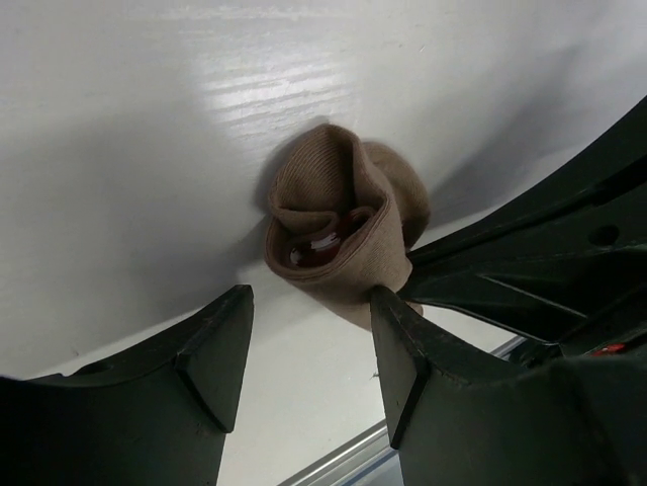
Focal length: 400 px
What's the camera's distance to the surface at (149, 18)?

3.6 inches

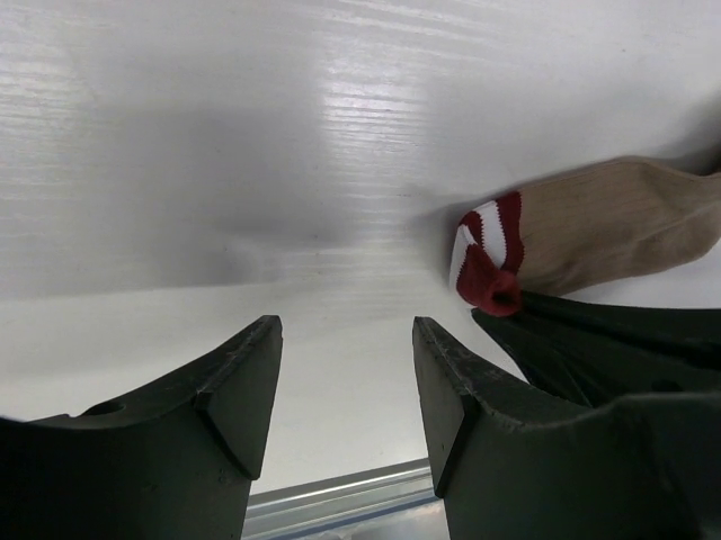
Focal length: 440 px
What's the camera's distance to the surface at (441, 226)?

6.7 inches

